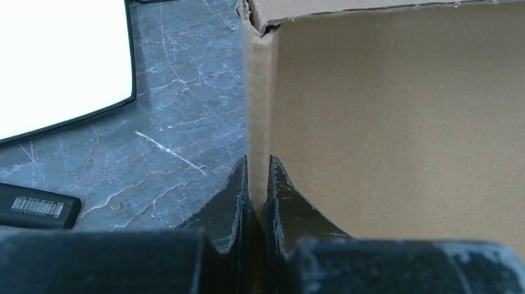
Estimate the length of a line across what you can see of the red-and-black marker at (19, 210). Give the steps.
Actual span ≈ 2.5 cm
Edges: (17, 227), (22, 187)
Span in pixels = sqrt((22 - 17)^2 + (227 - 187)^2) = 40 px
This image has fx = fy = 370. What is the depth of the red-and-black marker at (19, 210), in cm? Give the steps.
Depth = focal length * actual span / span in pixels = 370 * 2.5 / 40 = 23.1 cm
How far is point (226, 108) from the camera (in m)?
0.289
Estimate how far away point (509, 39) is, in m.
0.173
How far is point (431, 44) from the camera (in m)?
0.170
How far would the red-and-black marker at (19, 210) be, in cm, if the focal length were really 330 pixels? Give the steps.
Depth = focal length * actual span / span in pixels = 330 * 2.5 / 40 = 20.6 cm
